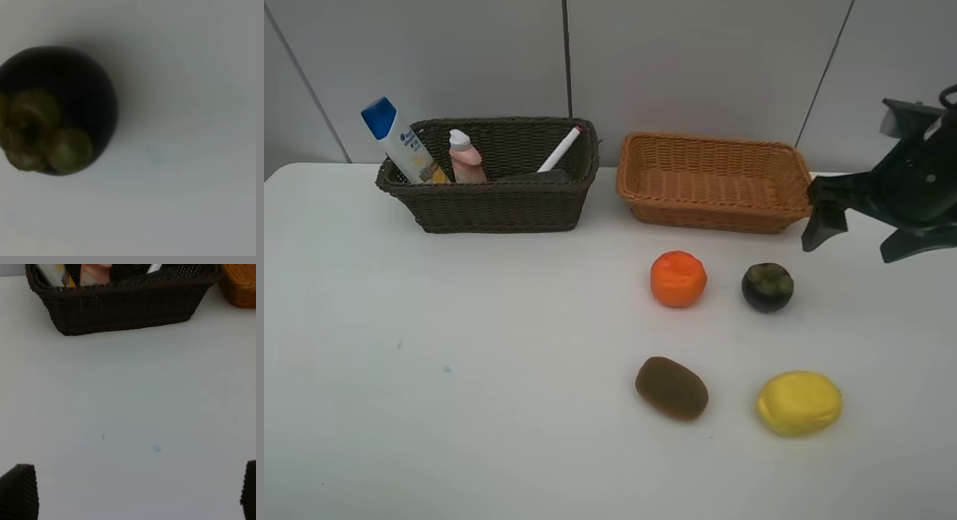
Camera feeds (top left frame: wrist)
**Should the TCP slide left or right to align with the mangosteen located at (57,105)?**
Left, I think.

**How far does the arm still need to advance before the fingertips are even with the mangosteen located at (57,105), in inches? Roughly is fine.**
Around 3 in to go.

